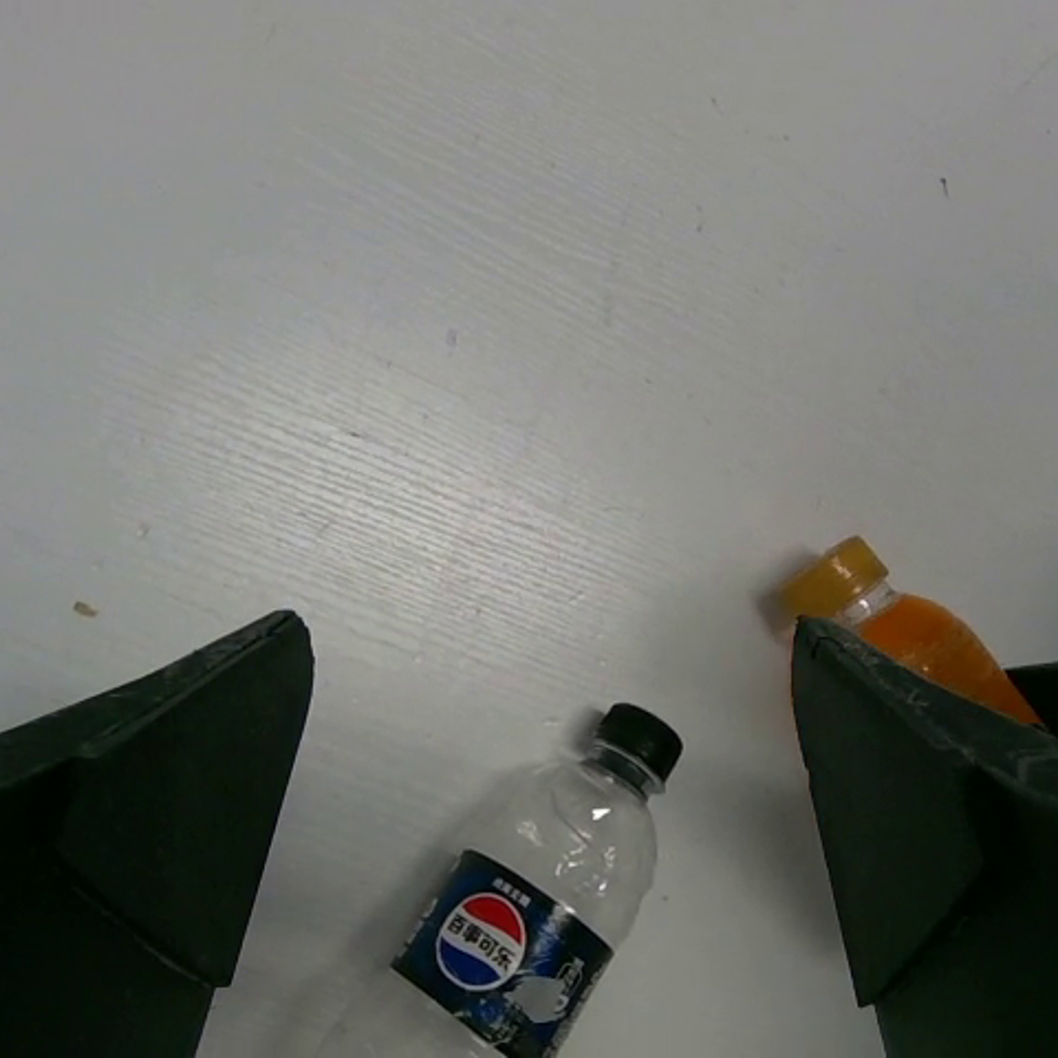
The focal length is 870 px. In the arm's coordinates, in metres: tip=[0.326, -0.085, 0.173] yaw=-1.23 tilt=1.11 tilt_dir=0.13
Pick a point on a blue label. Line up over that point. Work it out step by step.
Blue label: at (503, 957)
Spot straight below the gripper: (383, 663)
Offset right in the image ≈ 0.028 m
Offset up in the image ≈ -0.083 m
Image right, in the arm's axes = (cos(yaw), sin(yaw)) = (cos(-1.23), sin(-1.23)) = (0.334, -0.942)
Image up, in the arm's axes = (-sin(yaw), cos(yaw)) = (0.942, 0.334)
Move = offset right × image right + offset up × image up = 0.028 × (0.334, -0.942) + (-0.083) × (0.942, 0.334) = (-0.069, -0.054) m
New position = tip + move = (0.326, -0.085) + (-0.069, -0.054) = (0.257, -0.139) m
Length of the move = √((-0.069)² + (-0.054)²) = 0.088 m
Lined up to begin with (within 0.02 m)? 0.088 ≥ 0.02, so no
